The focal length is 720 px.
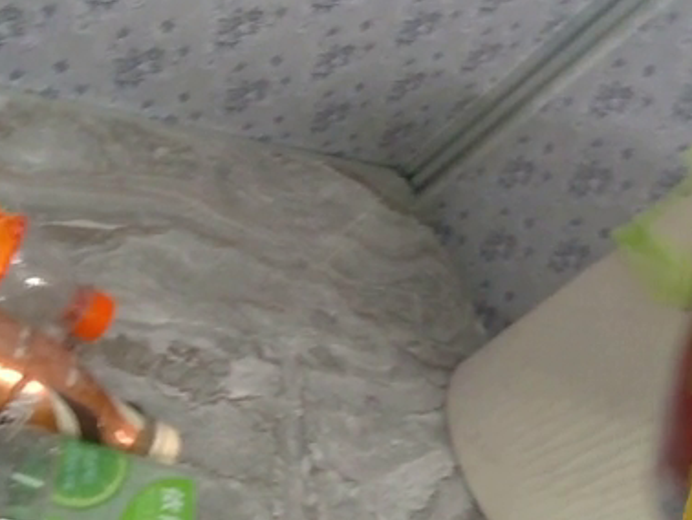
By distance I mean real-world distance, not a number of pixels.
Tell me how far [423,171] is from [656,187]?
10.69 inches

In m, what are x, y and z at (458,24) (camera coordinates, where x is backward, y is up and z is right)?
(-0.697, 0.228, 0.108)

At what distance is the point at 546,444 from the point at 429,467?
0.096 metres

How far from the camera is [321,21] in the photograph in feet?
2.008

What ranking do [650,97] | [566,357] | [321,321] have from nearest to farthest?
[566,357] → [321,321] → [650,97]

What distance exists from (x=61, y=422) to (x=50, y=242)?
0.151 metres

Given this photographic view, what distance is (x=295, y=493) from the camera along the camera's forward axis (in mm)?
479

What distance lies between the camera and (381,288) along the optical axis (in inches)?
27.24

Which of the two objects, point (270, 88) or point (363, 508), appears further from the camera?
point (270, 88)

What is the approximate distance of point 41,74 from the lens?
20.84 inches

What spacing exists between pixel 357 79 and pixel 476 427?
1.135 ft

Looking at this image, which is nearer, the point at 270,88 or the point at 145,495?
the point at 145,495

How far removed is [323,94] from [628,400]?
39.1 cm

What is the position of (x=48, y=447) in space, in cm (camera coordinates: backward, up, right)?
(-32.3, -8.6, -13.6)

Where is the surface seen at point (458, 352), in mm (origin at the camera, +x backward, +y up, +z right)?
(-721, -92, 111)

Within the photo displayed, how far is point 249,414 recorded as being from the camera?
1.609 feet

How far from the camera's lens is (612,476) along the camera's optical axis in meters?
0.529

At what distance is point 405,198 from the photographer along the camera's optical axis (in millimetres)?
832

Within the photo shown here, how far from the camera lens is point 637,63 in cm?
75.9

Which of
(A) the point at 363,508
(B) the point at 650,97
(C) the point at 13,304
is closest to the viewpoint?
(C) the point at 13,304

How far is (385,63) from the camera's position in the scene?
2.299ft

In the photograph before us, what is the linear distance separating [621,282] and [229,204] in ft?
1.036

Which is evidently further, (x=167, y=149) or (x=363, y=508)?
(x=167, y=149)
